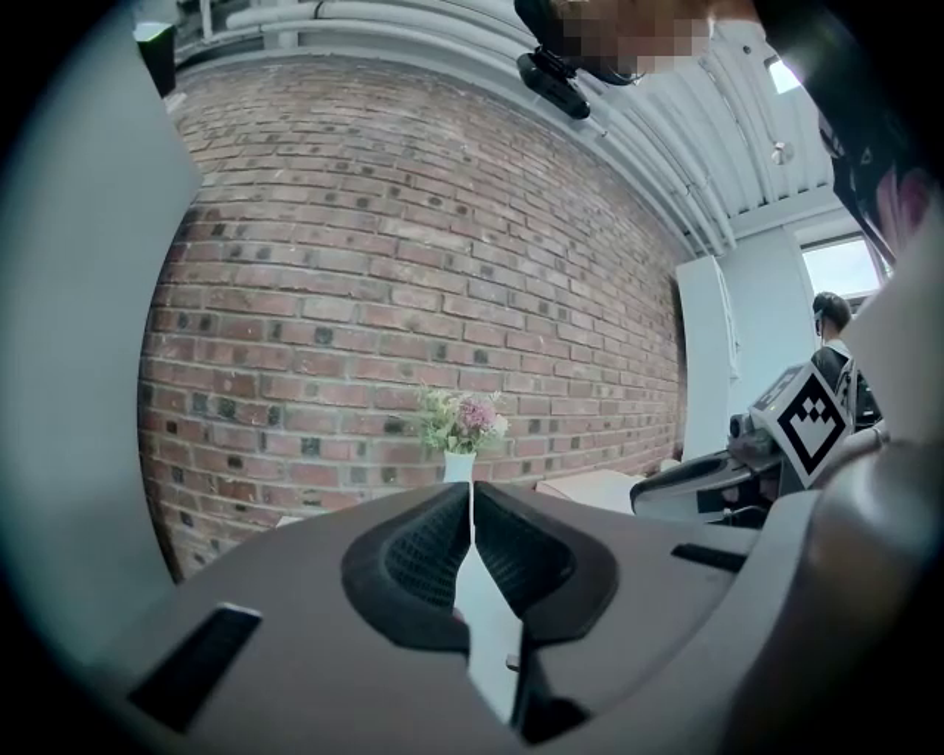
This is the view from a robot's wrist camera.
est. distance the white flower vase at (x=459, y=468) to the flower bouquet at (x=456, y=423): 8.6cm
